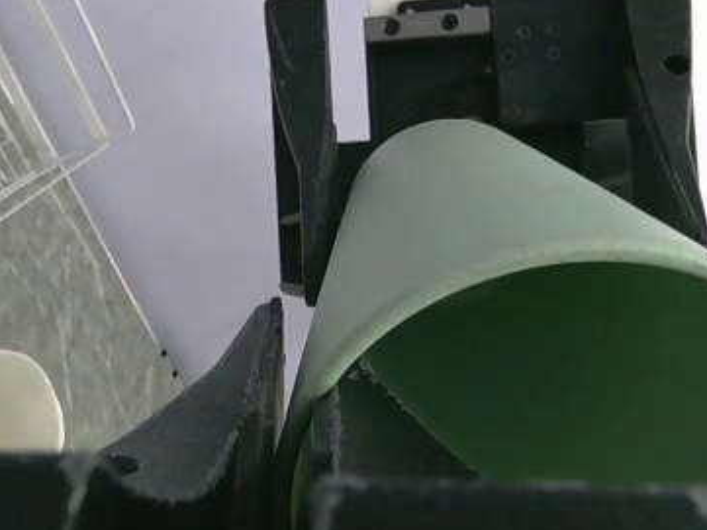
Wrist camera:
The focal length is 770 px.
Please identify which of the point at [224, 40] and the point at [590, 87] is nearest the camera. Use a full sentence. Depth-wise, of the point at [224, 40] and the point at [590, 87], the nearer is the point at [590, 87].
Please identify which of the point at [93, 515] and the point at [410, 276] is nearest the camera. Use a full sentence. Depth-wise, of the point at [93, 515] and the point at [410, 276], the nearer is the point at [93, 515].
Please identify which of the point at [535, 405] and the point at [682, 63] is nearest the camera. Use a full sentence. Depth-wise, of the point at [535, 405] and the point at [682, 63], the nearer is the point at [535, 405].
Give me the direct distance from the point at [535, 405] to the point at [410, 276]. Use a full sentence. The actual distance between the point at [535, 405] and the point at [410, 276] is close to 8.9 centimetres.
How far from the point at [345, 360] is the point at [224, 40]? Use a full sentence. The 3D distance between the point at [224, 40] and the point at [345, 360] comes to 75.1 centimetres.
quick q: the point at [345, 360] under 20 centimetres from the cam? yes
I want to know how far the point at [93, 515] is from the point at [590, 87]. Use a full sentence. Measured in 3D, the distance from the point at [93, 515] to the point at [590, 87] is 24.4 centimetres.
